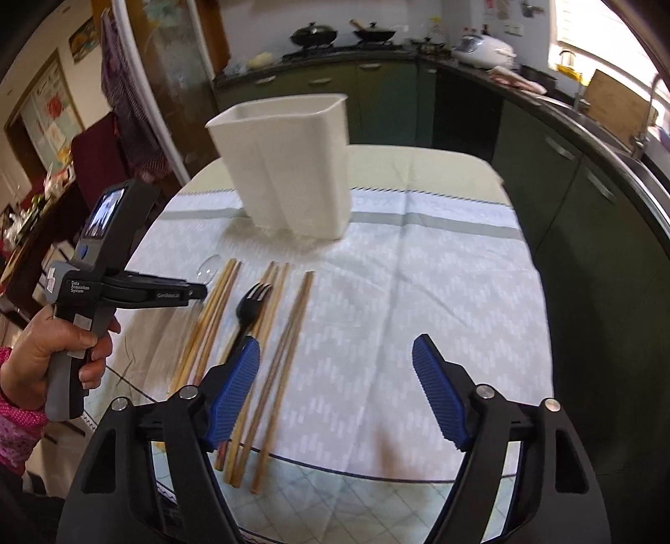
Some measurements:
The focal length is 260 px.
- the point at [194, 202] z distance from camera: 41 cm.
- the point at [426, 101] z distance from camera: 125 cm.
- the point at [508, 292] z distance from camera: 23 cm.
